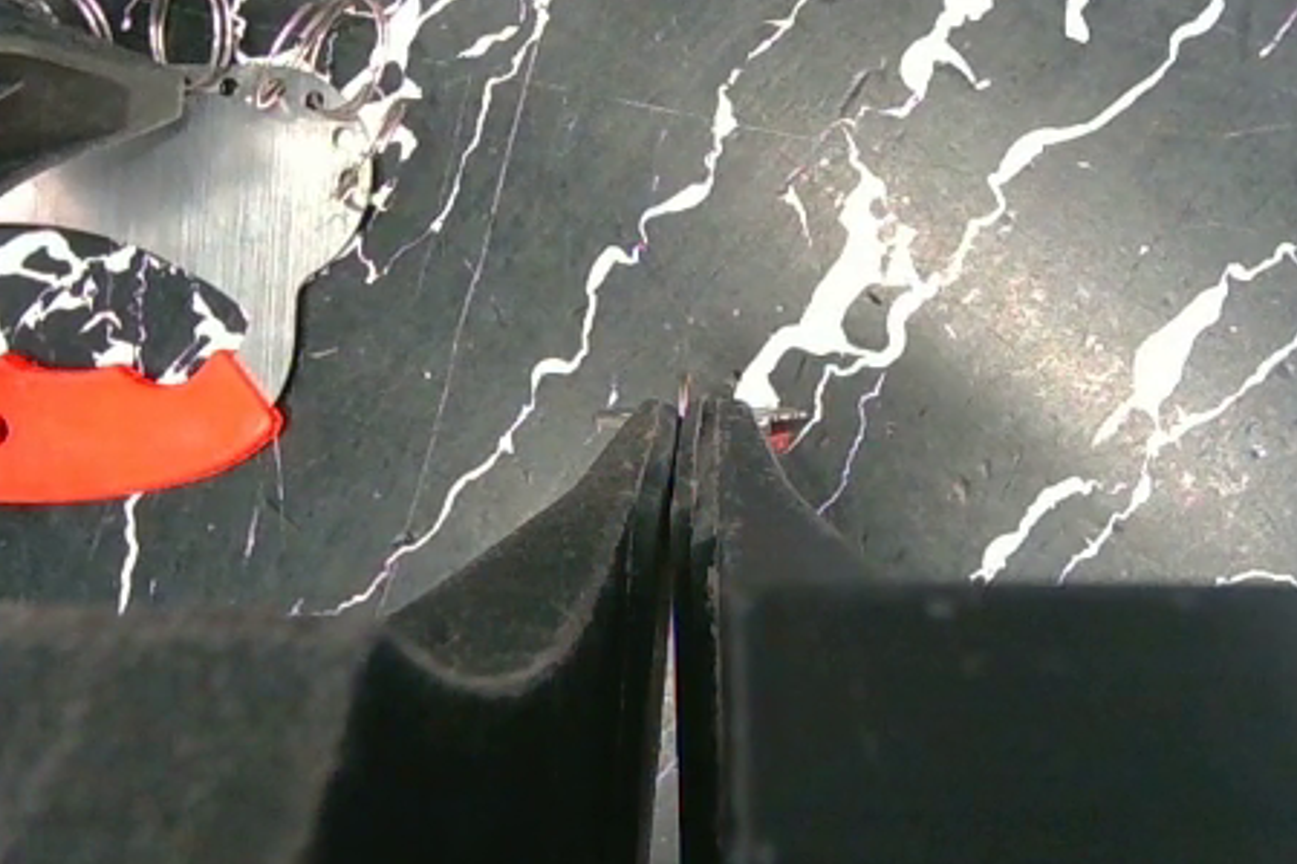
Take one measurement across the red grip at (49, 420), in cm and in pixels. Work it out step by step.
Actual span ≈ 2.6 cm
Opposite edges: (48, 502), (50, 372)
Span in pixels = sqrt((50 - 48)^2 + (502 - 372)^2) = 130 px
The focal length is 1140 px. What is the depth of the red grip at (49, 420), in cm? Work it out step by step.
Depth = focal length * actual span / span in pixels = 1140 * 2.6 / 130 = 22.8 cm
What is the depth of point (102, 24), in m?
0.231
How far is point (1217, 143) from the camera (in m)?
0.205
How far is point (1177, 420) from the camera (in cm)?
20.3
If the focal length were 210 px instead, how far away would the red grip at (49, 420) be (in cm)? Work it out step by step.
Depth = focal length * actual span / span in pixels = 210 * 2.6 / 130 = 4.2 cm
